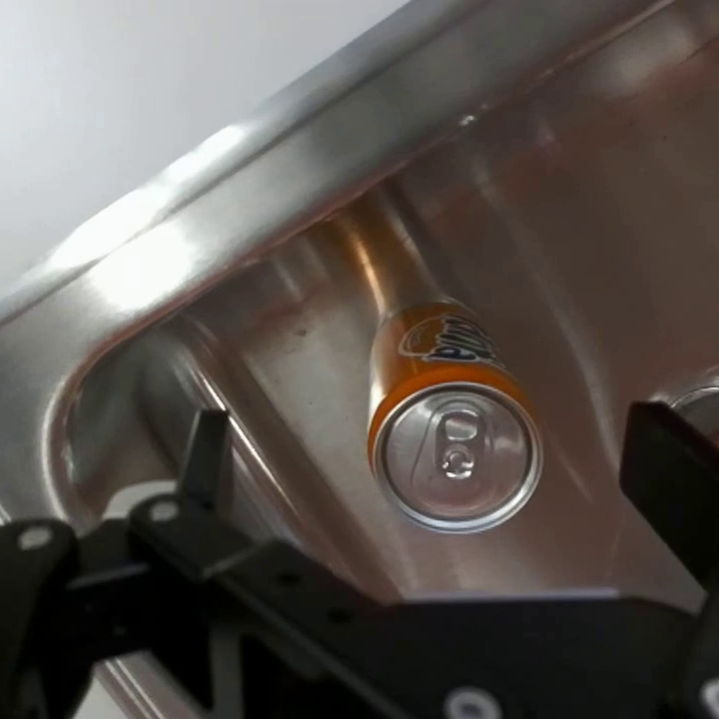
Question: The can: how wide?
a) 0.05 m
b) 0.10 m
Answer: a

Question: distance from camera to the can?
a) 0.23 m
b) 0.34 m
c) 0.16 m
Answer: a

